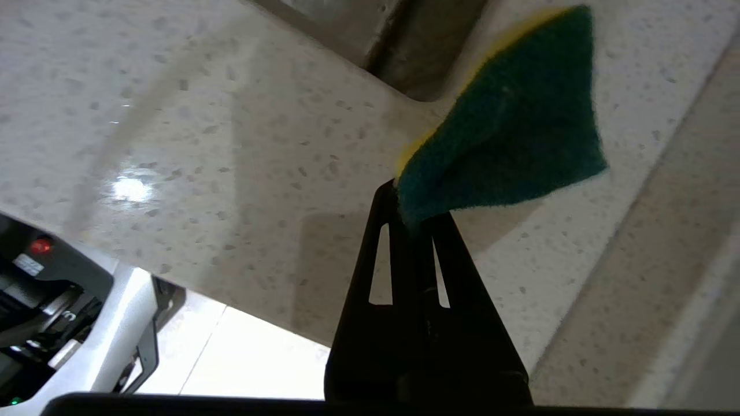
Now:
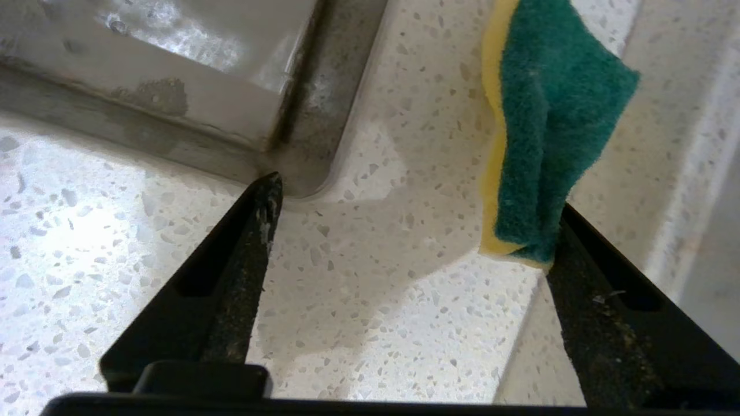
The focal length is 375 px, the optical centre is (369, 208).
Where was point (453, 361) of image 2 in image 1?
[522, 288]
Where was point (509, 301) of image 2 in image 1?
[581, 242]
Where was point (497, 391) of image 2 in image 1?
[557, 329]
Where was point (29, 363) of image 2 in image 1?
[170, 188]
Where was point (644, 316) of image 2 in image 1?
on the gripper
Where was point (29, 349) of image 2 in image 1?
[173, 174]
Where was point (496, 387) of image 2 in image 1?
[556, 326]
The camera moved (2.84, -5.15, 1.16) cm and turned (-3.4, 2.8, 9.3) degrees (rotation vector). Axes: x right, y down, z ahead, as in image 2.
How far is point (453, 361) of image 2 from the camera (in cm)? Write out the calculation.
Same point in image 1: (522, 288)
Lens distortion: small
Without the rotation = (522, 288) rotated by (3.4, -2.8, -9.3) degrees = (509, 240)
Shift in y = 240 - 361 = -121 px
Pixels from centre = 240 - 208 = 32 px
Depth = (focal length * move down - pixels from centre * move ahead) / shift = (375 * (-5.15) - 32 * 1.16) / (-121) = (-1931.25 - 37.12) / (-121) = -1968.37 / (-121) = 16.3 cm
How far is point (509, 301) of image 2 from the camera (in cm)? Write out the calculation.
Same point in image 1: (581, 242)
Lens distortion: small
Without the rotation = (581, 242) rotated by (3.4, -2.8, -9.3) degrees = (558, 187)
Shift in y = 187 - 301 = -114 px
Pixels from centre = 187 - 208 = -21 px
Depth = (focal length * move down - pixels from centre * move ahead) / shift = (375 * (-5.15) - (-21) * 1.16) / (-114) = (-1931.25 - (-24.36)) / (-114) = -1906.89 / (-114) = 16.7 cm
